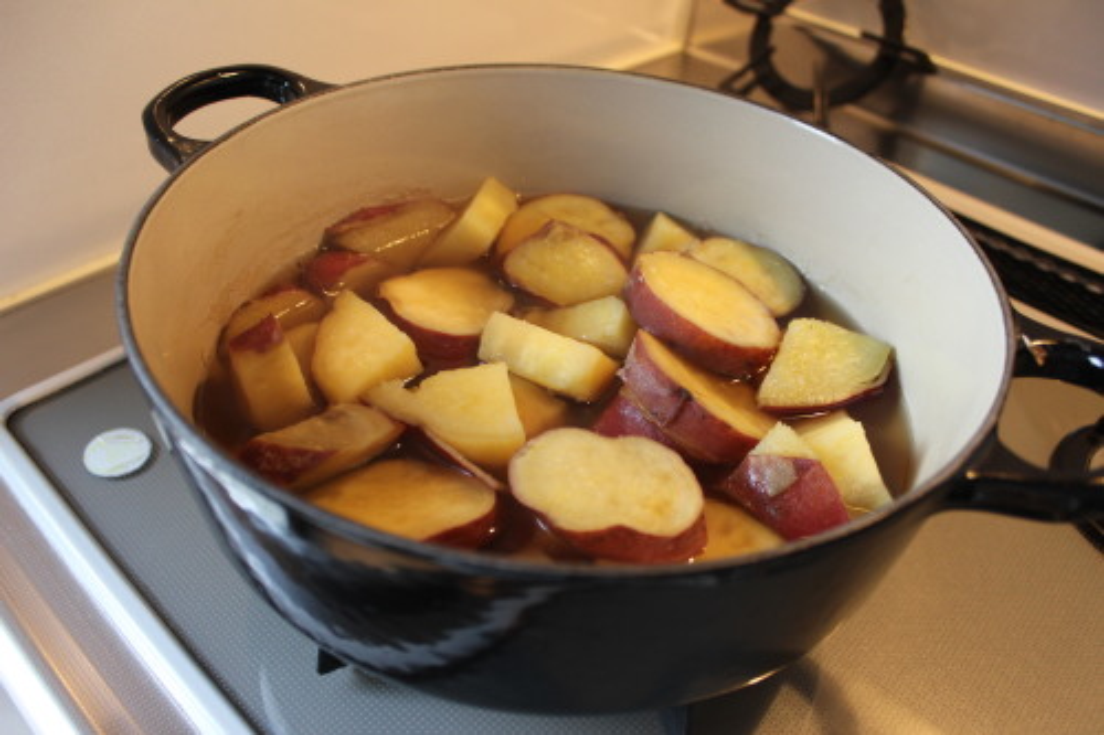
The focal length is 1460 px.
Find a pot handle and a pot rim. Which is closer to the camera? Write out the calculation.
Pot handle: at (213, 93), depth: about 47.2 cm
Pot rim: at (506, 561), depth: about 32.6 cm
Compare the depths: 32.6 < 47.2
Closer: pot rim
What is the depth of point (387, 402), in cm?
45.1
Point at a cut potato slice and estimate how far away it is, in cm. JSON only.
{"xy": [612, 495], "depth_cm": 40.6}
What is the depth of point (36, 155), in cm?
53.9
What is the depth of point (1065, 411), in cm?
54.3
